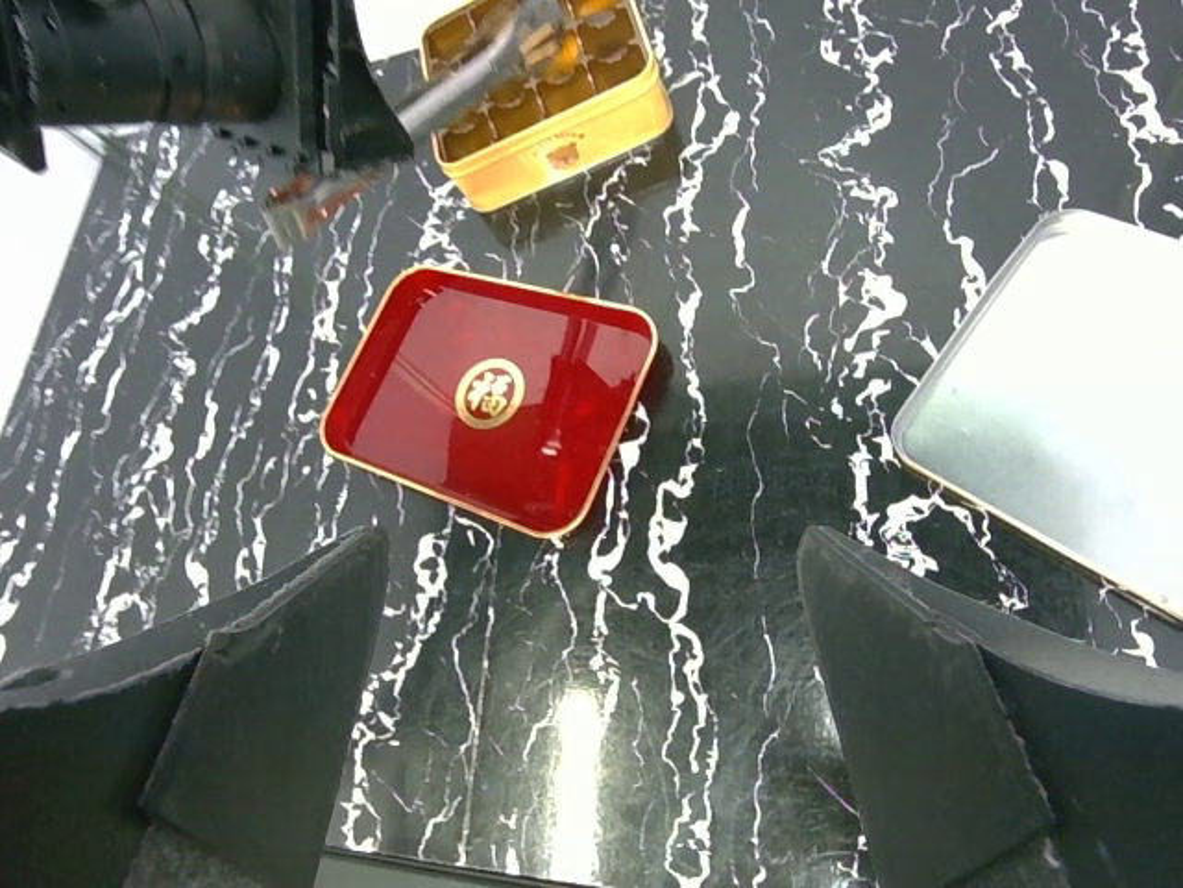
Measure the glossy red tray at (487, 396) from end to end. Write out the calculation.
Physical span ≈ 16.9 cm
Edge pixels: (444, 500), (529, 287)
Span in the image = sqrt((529 - 444)^2 + (500 - 287)^2) = 229 px
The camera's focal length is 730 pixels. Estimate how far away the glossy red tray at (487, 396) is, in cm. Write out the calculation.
Distance = focal length * physical span / span in the image = 730 * 16.9 / 229 = 53.9 cm
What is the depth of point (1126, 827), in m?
0.060
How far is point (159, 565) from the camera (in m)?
0.593
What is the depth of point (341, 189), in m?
0.388
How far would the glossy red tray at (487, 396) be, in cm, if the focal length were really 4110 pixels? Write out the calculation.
Distance = focal length * physical span / span in the image = 4110 * 16.9 / 229 = 303.3 cm
